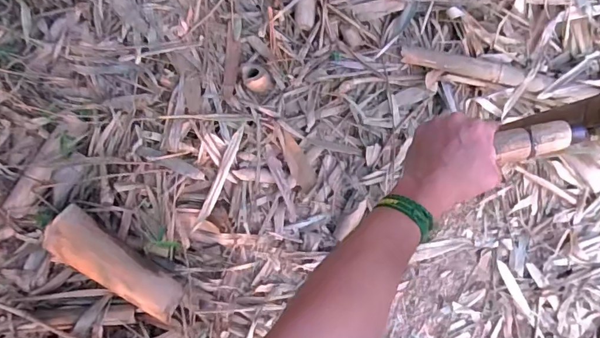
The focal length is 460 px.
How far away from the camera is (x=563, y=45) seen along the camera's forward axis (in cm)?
113.9

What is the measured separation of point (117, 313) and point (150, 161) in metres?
0.411

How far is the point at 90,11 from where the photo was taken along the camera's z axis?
139.5 cm

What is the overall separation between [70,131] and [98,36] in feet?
0.944

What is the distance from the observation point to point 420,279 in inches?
47.10

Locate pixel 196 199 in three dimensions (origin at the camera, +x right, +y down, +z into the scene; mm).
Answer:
(-277, 81, 1275)

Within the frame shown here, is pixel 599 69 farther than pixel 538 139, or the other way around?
pixel 599 69

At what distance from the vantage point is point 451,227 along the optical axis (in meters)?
1.202

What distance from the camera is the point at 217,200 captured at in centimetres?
127.3

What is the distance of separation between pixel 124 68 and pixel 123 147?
0.757 feet

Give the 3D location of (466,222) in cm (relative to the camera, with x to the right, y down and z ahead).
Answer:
(44.1, 14.1, 119.4)

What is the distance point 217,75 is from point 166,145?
0.243 m

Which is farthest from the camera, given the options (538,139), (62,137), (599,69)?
(62,137)

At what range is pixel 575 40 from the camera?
1.127 meters

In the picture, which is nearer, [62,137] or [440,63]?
[440,63]

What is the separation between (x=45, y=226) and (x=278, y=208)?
0.624 m

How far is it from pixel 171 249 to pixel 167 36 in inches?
23.73

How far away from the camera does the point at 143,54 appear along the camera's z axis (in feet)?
4.428

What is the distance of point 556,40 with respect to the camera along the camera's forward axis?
1.138m

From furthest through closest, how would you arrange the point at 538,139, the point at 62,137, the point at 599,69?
the point at 62,137, the point at 599,69, the point at 538,139

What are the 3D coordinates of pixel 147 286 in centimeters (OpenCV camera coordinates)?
(-40.0, 31.0, 125.2)

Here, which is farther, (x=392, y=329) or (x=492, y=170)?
(x=392, y=329)

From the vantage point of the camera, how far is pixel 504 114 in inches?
46.04
